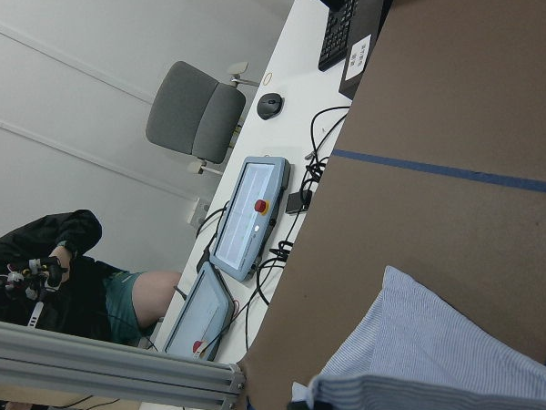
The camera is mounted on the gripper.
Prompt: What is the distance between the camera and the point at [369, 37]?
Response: Roughly 76.6 centimetres.

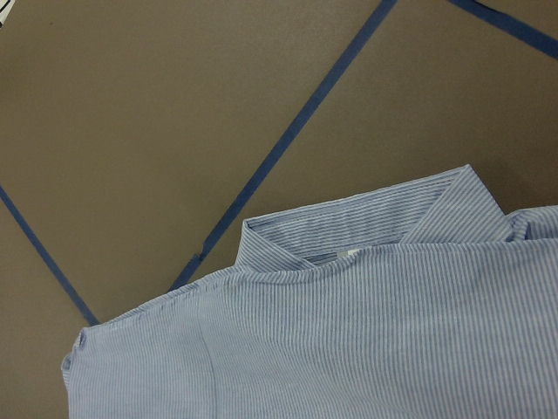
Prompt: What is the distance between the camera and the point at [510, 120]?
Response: Roughly 25.0 centimetres.

